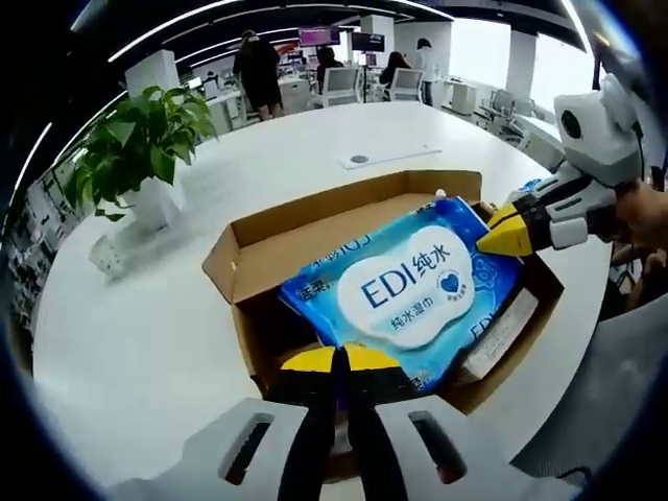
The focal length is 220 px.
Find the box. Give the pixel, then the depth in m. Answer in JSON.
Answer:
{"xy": [251, 251], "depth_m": 0.272}

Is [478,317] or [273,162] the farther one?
[273,162]

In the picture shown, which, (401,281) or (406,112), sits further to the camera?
(406,112)

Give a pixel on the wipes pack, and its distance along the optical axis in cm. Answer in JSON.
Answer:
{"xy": [412, 288], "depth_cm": 14.2}

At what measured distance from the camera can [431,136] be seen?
60.2 centimetres

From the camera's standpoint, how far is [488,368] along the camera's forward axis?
133mm

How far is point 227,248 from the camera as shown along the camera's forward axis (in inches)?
8.85

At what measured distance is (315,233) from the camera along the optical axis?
0.28 meters

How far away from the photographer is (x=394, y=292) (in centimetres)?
14.0

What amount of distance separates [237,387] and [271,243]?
18.6cm

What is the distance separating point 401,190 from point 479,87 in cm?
539.6

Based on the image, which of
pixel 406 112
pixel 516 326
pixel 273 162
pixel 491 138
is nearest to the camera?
pixel 516 326

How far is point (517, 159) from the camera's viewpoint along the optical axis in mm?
533

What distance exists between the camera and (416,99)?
96.03 inches

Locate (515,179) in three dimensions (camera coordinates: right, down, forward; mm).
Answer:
(474, -192, 441)

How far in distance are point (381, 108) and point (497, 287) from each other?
38.69 inches

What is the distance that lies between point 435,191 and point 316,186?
0.23m

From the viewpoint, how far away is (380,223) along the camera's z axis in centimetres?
26.6

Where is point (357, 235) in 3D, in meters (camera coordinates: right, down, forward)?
(0.018, -0.016, 0.245)
